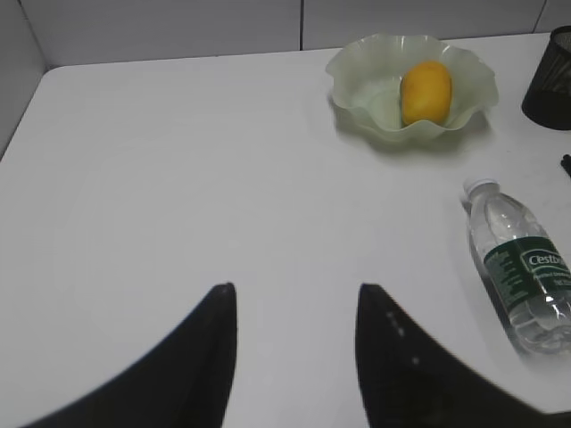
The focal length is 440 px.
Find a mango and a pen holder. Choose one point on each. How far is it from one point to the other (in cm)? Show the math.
Mango: at (426, 92), depth ≈ 53.0 cm
Pen holder: at (550, 71), depth ≈ 52.8 cm
Gap in the image plane ≈ 14.8 cm
Depth gap = 53.0 − 52.8 = 0.2 cm
Total distance = √(gap in the image plane² + depth gap²) = √(14.8² + 0.2²) = 14.8 cm
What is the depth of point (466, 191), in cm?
45.0
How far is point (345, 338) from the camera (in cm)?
36.6
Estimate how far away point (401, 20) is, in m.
0.687
